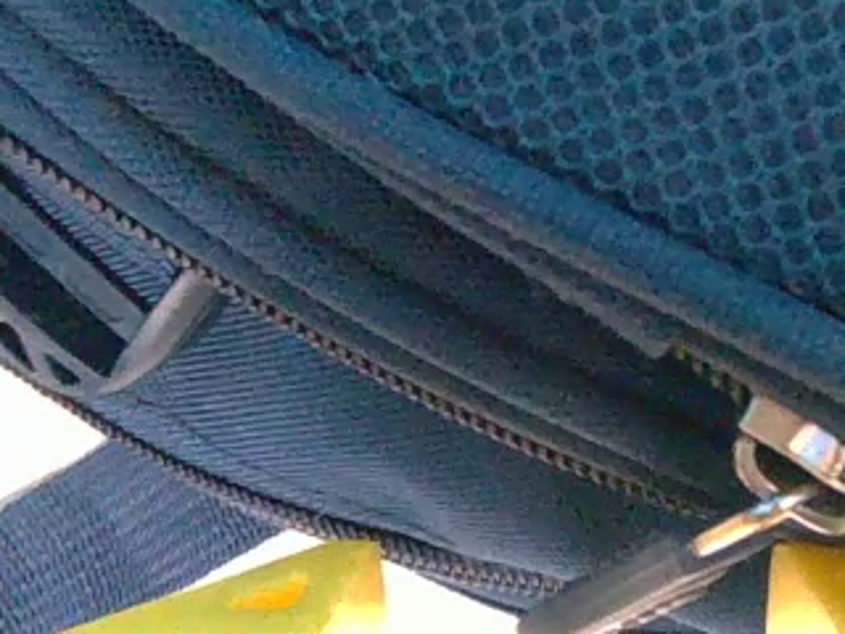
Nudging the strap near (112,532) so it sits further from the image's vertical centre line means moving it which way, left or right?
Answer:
Left.
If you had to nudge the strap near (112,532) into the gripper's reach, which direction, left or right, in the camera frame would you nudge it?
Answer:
Right.
